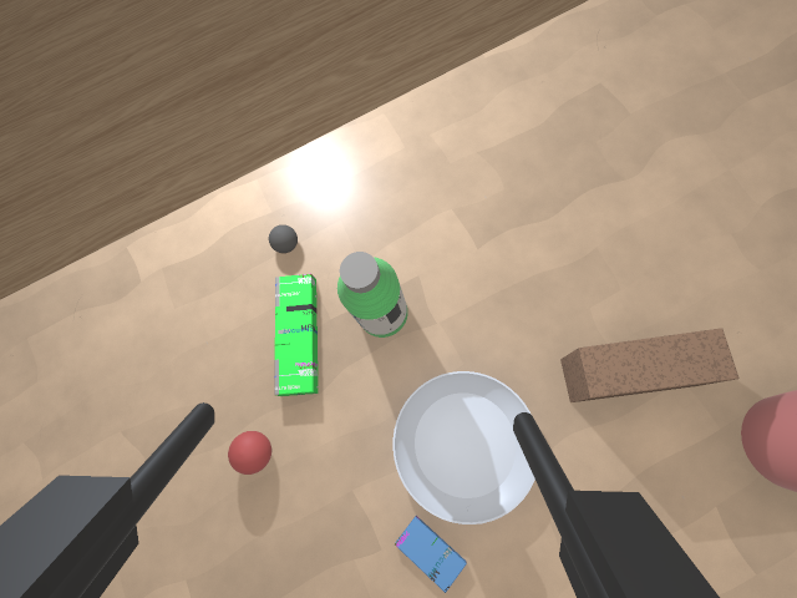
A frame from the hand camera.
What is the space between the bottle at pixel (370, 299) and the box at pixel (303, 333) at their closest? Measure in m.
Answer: 0.044
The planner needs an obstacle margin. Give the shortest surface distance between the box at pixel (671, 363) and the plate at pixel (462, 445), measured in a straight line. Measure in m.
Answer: 0.041
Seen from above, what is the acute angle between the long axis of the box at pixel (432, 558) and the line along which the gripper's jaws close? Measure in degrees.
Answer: 38
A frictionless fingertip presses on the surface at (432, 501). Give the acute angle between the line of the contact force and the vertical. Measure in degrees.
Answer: 41
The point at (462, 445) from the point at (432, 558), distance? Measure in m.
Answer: 0.100
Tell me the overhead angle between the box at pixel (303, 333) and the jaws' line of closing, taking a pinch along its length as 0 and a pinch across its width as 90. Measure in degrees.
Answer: 84
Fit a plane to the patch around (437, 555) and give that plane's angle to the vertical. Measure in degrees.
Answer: 90
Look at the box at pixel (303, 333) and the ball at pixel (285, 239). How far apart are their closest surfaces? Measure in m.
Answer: 0.029
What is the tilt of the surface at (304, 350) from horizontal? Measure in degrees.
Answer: 0
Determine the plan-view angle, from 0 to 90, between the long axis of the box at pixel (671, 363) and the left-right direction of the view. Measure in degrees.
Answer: 7
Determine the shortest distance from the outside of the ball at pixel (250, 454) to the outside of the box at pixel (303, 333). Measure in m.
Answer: 0.037
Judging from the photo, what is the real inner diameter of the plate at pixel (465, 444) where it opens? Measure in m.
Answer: 0.131
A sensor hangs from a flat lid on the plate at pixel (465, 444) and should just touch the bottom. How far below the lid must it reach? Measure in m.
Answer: 0.015
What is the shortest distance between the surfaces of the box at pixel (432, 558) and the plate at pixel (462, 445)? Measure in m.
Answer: 0.014
